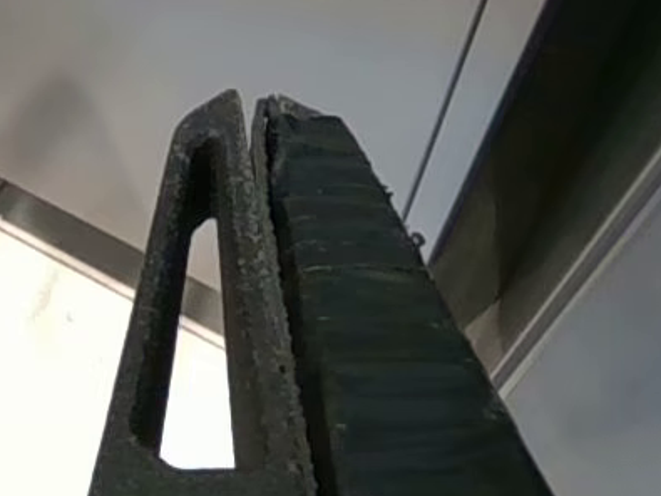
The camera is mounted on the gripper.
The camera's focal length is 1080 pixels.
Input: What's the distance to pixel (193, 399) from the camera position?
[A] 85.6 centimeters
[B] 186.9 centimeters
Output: [A] 85.6 centimeters
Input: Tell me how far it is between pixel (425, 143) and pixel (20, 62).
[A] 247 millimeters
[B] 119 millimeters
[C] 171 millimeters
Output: [A] 247 millimeters
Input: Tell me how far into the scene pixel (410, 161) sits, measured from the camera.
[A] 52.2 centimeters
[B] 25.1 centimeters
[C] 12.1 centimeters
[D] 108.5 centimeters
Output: [A] 52.2 centimeters
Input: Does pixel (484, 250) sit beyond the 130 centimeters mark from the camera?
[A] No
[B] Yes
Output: [A] No
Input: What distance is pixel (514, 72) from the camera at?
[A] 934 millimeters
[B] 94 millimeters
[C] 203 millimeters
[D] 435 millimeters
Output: [D] 435 millimeters
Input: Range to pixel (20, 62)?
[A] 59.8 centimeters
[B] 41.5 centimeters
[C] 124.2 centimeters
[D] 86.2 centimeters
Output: [A] 59.8 centimeters
